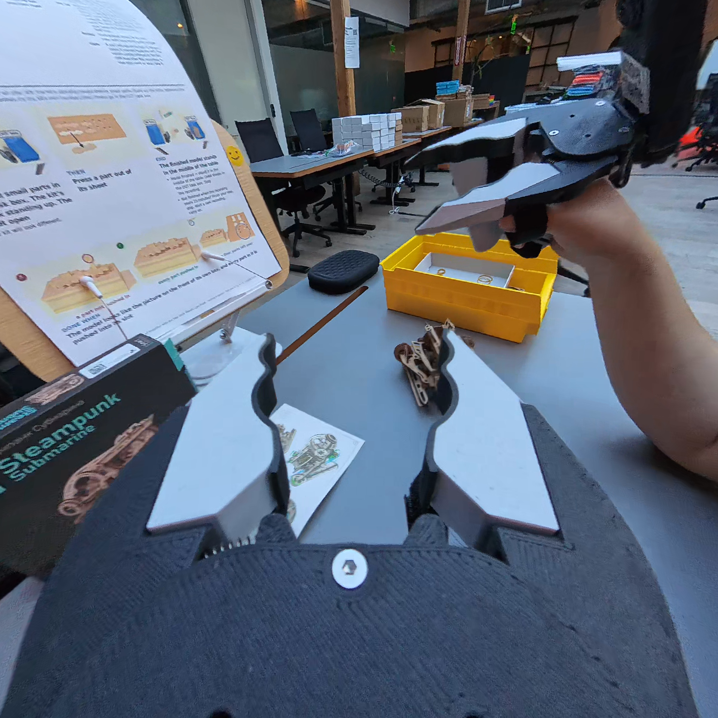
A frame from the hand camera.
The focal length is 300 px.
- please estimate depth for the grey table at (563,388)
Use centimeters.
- Around 44.3 centimeters.
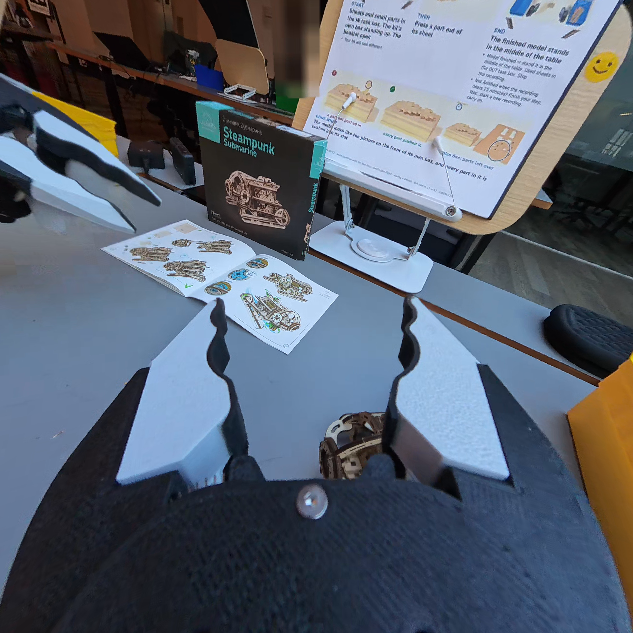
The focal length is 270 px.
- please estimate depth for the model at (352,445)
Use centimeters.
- Around 15.3 centimeters.
